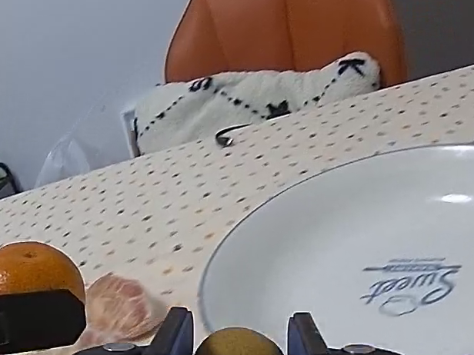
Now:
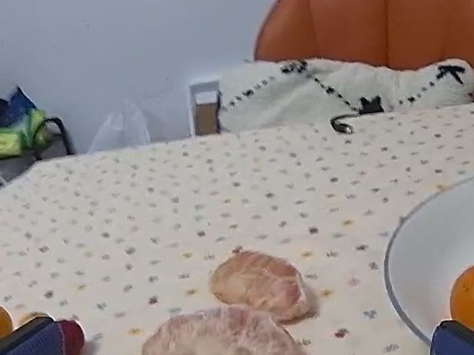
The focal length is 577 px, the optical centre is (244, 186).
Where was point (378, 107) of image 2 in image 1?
[285, 110]
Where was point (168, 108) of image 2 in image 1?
[106, 138]
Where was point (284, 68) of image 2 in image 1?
[192, 86]
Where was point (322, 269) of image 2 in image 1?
[177, 284]
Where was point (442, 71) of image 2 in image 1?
[342, 66]
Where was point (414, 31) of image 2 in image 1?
[315, 30]
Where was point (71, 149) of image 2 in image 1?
[20, 191]
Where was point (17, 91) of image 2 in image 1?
out of view
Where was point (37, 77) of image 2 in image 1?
out of view
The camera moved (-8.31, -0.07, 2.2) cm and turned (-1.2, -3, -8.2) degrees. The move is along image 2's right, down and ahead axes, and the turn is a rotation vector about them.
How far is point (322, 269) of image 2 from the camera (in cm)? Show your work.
In image 1: (177, 284)
Lens distortion: small
With the camera's turn undone = (177, 284) rotated by (1.2, 3, 8.2) degrees = (195, 263)
Disparity in x = 195 - 322 = -127 px
Pixels from centre = 195 - 244 = -49 px
Depth = (focal length * move right - pixels from centre * move ahead) / disparity = (577 * (-8.31) - (-49) * 2.2) / (-127) = (-4794.87 - (-107.8)) / (-127) = -4687.07 / (-127) = 36.9 cm
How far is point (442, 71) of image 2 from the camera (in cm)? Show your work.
In image 1: (342, 66)
Lens distortion: too large to triangulate
Estimated depth: about 87.2 cm
